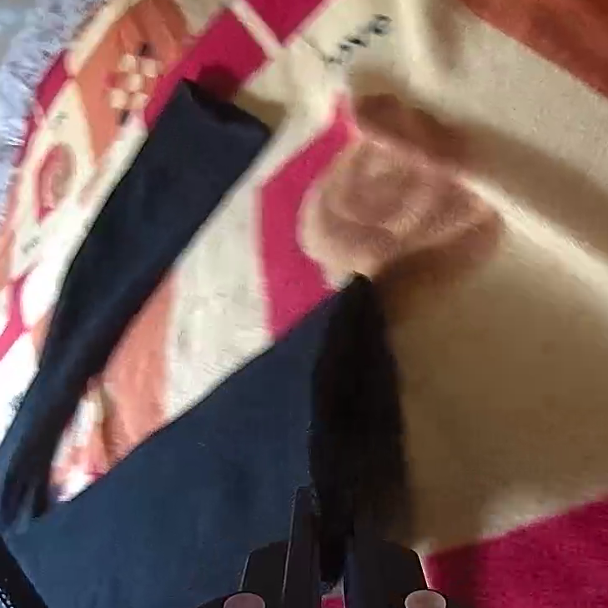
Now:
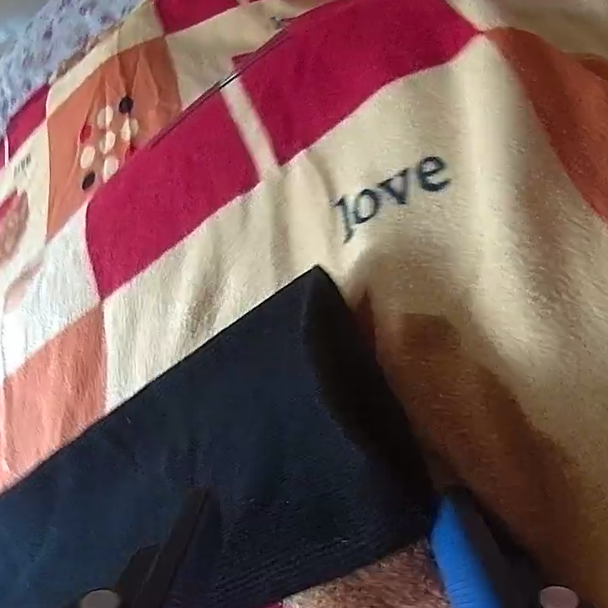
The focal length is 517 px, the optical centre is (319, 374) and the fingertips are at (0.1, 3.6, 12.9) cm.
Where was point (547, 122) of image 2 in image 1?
out of view
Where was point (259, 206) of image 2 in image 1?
[272, 77]
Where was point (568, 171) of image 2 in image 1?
[466, 3]
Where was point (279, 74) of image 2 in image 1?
out of view
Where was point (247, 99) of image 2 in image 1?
[251, 10]
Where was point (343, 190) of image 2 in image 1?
[328, 50]
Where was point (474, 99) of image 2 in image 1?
out of view
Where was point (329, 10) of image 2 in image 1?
out of view
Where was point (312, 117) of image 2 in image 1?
[300, 10]
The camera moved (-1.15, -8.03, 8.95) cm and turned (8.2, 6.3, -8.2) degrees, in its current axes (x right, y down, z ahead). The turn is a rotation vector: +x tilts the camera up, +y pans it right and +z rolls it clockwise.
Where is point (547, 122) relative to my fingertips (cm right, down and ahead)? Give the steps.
Match in image 1: out of view, so can't triangulate
Depth by eye ≈ 16.7 cm
Right of the camera ≈ 8.8 cm
Down from the camera ≈ -9.7 cm
Offset = (right, down, depth) - fingertips = (8.8, -9.7, 16.7) - (0.1, 3.6, 12.9) = (8.7, -13.3, 3.8) cm
Is that point where the fingertips would close? no
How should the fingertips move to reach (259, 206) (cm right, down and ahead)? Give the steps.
Match in image 1: (272, 77)
Lens distortion: too large to triangulate
Depth by eye ≈ 24.5 cm
Right of the camera ≈ -2.9 cm
Down from the camera ≈ -8.3 cm
Offset = (right, down, depth) - fingertips = (-2.9, -8.3, 24.5) - (0.1, 3.6, 12.9) = (-3.0, -11.9, 11.6) cm
Is that point where the fingertips would close? no
